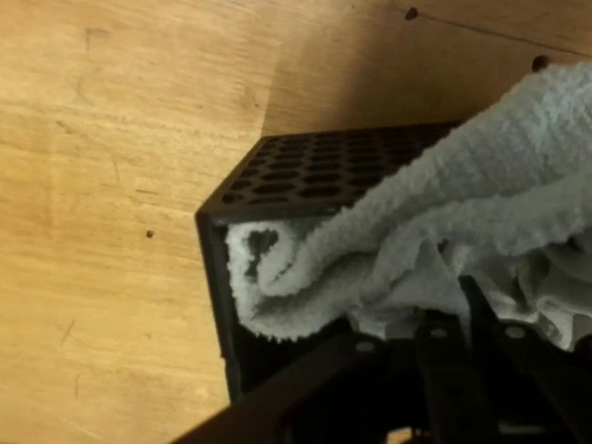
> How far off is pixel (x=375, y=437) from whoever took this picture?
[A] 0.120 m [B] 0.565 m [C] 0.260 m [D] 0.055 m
A
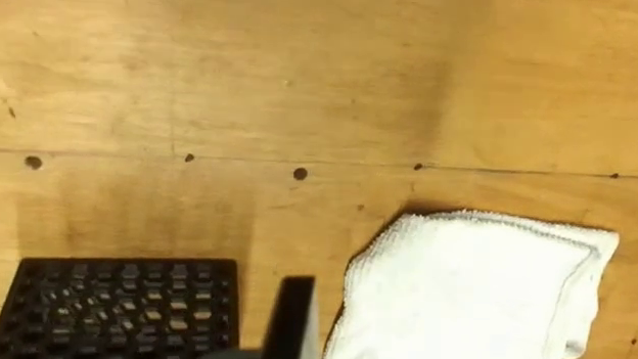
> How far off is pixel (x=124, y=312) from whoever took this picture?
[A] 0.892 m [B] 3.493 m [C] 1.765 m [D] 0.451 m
D
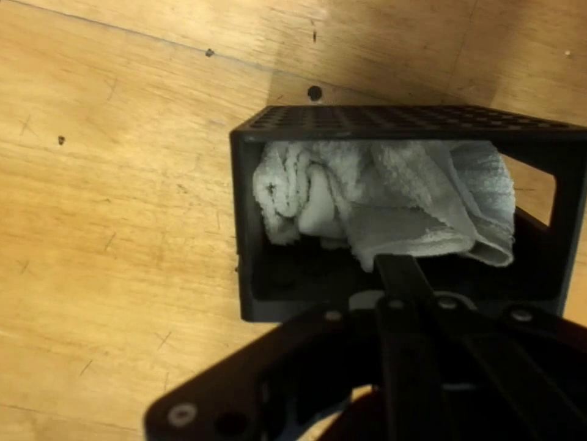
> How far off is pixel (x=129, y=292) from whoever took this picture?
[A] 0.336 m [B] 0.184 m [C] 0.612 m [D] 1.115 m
A
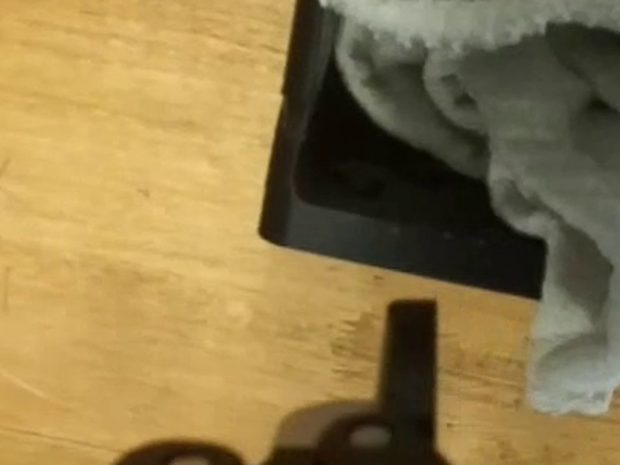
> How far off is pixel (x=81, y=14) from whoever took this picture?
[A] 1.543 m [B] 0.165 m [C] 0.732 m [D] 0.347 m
D
